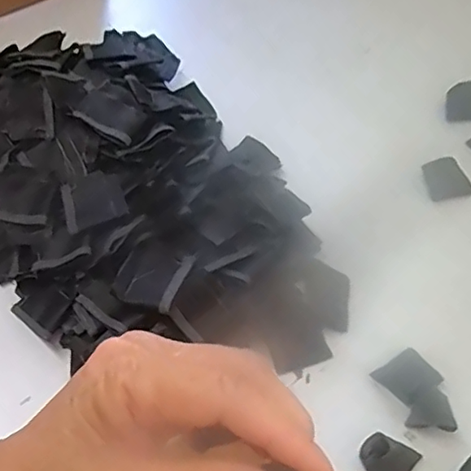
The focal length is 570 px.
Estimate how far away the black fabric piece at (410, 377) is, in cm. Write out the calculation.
Edges: (399, 353), (435, 387)
Actual size ≈ 3.9 cm
Size in pixels = sqrt((435 - 399)^2 + (387 - 353)^2) = 50 px
Distance = focal length * actual size / size in pixels = 570 * 3.9 / 50 = 44.5 cm
